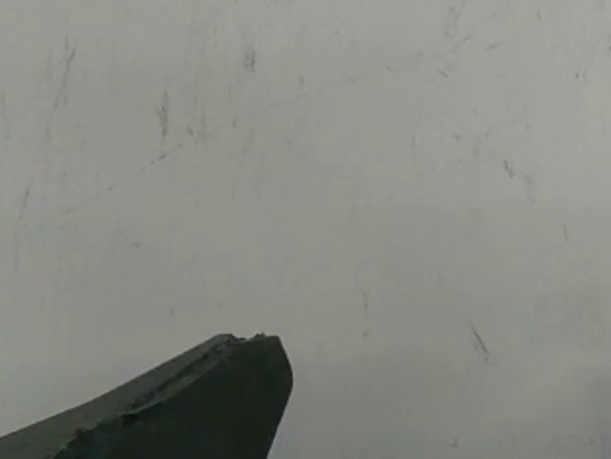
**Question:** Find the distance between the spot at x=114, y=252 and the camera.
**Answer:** 9.2 inches.

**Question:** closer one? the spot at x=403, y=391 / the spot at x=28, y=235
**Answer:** The spot at x=403, y=391.

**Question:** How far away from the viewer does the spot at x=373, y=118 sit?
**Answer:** 9.1 inches.

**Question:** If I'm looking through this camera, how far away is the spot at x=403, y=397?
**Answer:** 8.0 inches.

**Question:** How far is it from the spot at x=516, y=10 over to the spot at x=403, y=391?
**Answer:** 4.3 inches.

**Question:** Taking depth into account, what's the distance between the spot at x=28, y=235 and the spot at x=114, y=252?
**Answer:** 0.9 inches.

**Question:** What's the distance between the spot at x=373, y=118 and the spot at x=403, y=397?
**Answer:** 3.0 inches.

